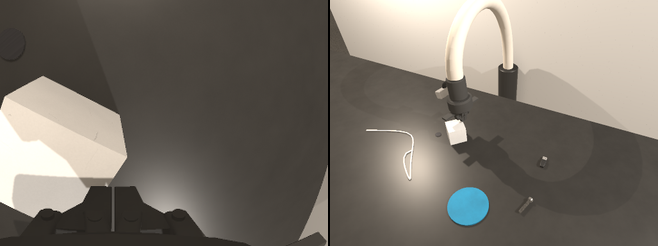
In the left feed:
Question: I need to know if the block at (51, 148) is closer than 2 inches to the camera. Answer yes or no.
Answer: no

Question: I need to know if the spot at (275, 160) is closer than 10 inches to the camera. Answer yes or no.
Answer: yes

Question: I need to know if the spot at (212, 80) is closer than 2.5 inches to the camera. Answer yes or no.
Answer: no

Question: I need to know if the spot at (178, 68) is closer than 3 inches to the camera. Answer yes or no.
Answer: no

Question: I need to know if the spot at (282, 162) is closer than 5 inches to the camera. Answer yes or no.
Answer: no

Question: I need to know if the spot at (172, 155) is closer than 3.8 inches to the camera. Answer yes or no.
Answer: no

